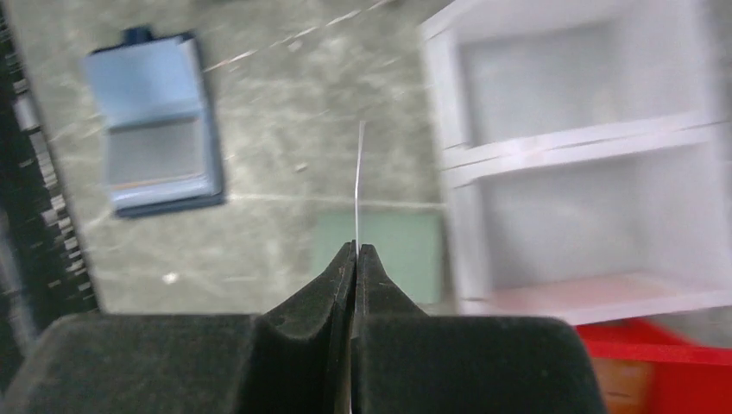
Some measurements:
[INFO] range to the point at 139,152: 32.9 cm
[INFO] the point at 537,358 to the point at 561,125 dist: 34.3 cm
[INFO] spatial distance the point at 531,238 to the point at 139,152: 35.4 cm
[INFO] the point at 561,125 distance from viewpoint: 32.7 cm
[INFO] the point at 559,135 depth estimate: 25.2 cm
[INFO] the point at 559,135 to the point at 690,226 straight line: 12.5 cm
